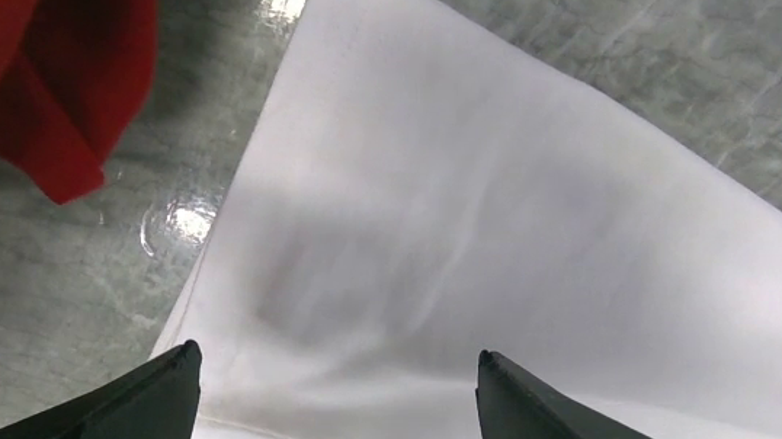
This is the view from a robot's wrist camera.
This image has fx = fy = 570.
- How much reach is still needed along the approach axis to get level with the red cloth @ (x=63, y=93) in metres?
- 0.021 metres.
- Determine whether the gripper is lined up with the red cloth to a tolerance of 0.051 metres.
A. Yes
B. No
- B. No
